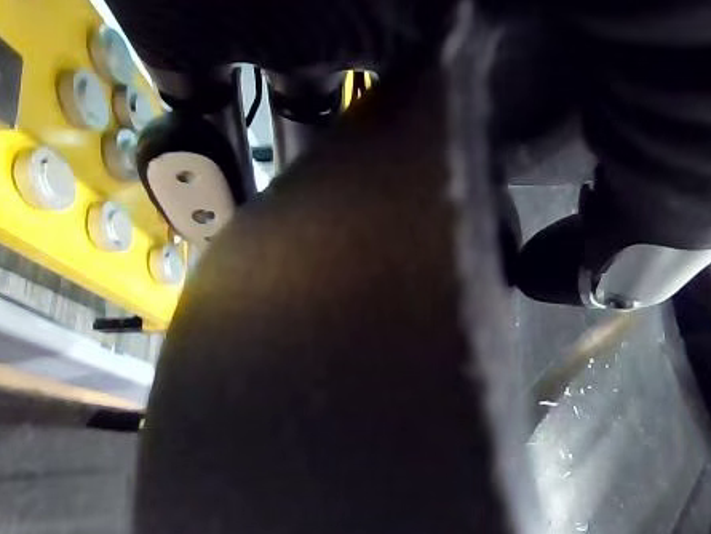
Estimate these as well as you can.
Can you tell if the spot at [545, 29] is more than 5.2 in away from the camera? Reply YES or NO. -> NO
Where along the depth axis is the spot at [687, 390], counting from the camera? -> 0.183 m
